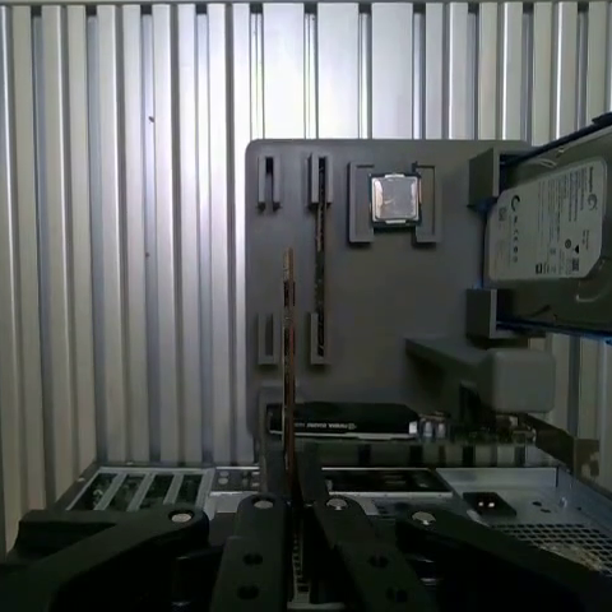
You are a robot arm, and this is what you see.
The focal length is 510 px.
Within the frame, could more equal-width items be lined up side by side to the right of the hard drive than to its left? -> No.
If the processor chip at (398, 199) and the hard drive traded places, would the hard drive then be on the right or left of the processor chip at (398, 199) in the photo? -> Left.
